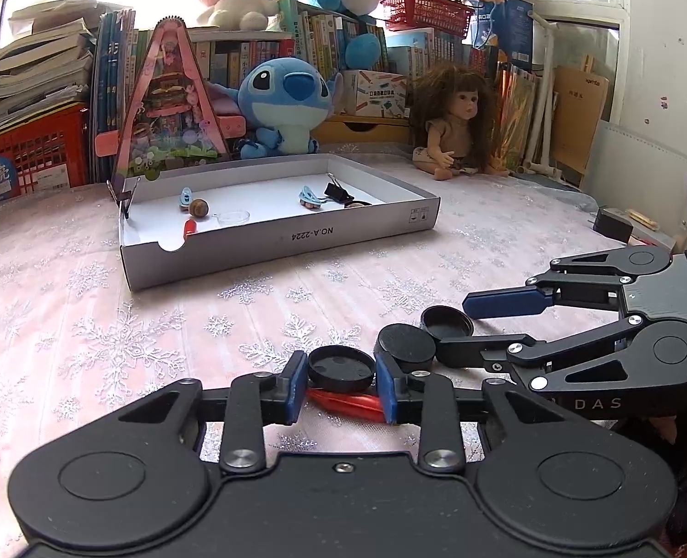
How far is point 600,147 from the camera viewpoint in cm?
64.5

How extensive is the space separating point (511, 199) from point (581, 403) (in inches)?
19.21

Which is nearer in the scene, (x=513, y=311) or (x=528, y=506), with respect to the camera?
(x=528, y=506)

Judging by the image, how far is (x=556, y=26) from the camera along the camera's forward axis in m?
0.626

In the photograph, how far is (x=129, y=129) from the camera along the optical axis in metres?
0.357

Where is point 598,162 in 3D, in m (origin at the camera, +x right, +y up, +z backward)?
(0.655, 0.299, -0.662)

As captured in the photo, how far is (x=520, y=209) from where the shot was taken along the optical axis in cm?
47.6

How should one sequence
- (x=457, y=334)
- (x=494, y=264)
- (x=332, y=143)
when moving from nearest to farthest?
(x=457, y=334), (x=494, y=264), (x=332, y=143)

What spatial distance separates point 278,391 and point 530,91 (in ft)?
3.150

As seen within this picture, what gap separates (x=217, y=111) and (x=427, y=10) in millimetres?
540

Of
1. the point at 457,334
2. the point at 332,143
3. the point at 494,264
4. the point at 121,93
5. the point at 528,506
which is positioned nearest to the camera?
the point at 528,506

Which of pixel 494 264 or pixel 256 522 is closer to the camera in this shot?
pixel 256 522

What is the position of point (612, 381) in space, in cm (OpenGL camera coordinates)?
(10.9, -4.2, -10.3)

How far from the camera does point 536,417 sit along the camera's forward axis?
0.077 m

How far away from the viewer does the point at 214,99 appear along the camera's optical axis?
0.462 meters

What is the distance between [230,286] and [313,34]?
23.02 inches

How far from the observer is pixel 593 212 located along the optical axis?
53.5 cm

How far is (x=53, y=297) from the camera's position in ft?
0.625

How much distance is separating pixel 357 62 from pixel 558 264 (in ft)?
1.909

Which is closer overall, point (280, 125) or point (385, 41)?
point (280, 125)

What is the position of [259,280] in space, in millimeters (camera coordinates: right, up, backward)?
(-60, -1, -242)

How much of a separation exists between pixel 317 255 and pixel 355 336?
10.0 centimetres

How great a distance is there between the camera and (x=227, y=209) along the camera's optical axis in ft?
1.167
